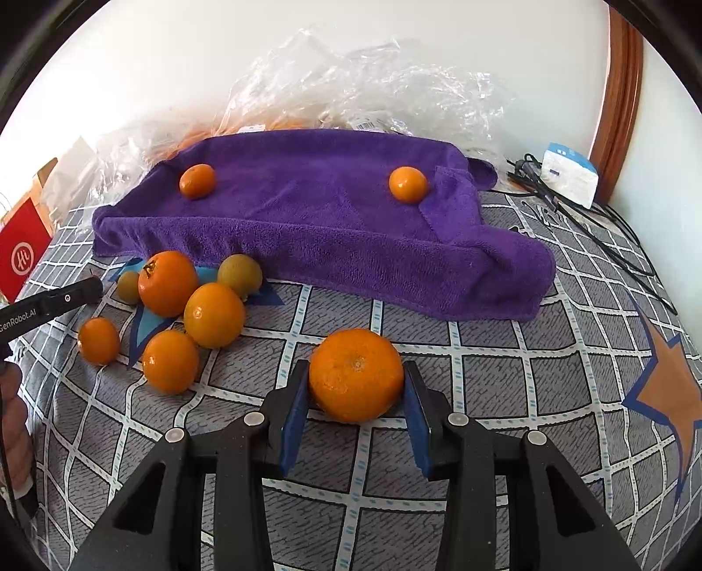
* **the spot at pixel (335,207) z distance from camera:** 8.1in
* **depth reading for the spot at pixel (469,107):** 11.0in
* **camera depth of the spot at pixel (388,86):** 11.6in
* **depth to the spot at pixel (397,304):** 5.9in
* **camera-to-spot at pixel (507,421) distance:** 4.2in
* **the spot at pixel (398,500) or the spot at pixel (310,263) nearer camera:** the spot at pixel (398,500)
